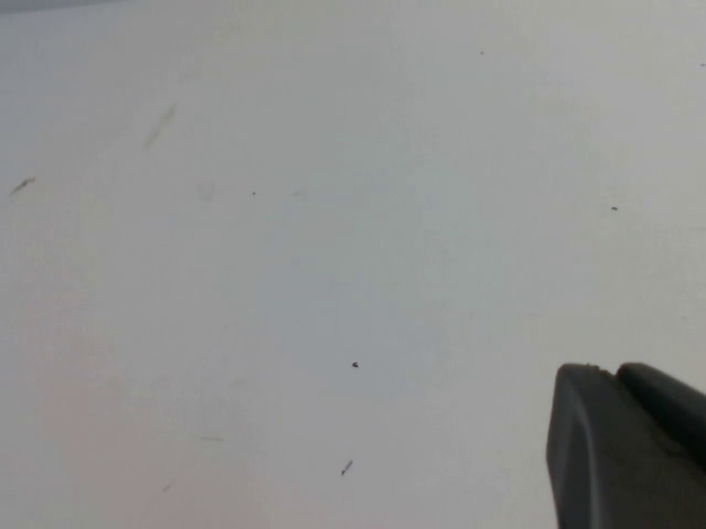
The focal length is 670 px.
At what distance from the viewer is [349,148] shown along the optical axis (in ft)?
1.235

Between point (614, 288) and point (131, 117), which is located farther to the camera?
point (131, 117)

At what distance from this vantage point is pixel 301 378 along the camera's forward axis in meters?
0.276

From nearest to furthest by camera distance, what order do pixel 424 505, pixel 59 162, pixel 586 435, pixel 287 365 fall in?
pixel 586 435
pixel 424 505
pixel 287 365
pixel 59 162

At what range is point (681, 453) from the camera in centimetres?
8.4

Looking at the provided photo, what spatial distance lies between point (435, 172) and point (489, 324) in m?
0.105

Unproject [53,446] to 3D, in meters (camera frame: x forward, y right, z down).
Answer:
(0.262, -0.114, 0.065)

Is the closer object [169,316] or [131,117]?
[169,316]

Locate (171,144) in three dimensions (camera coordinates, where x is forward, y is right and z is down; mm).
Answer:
(391, -103, -79)

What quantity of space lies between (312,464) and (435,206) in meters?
0.152

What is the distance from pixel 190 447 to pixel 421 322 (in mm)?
109

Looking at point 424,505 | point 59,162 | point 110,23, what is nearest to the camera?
point 424,505

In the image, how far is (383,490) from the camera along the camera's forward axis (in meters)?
0.239

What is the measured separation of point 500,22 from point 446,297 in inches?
9.09

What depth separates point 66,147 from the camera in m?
0.397

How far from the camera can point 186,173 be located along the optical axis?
1.226ft

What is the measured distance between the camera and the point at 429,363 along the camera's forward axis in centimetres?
27.6

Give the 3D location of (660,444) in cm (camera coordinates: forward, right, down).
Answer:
(8.6, 3.9, 2.1)

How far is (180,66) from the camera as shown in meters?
0.440

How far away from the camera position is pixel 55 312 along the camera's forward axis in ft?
1.019

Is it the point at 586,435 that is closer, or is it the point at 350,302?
the point at 586,435

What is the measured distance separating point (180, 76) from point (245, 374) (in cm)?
23.9

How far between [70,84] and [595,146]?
326 millimetres
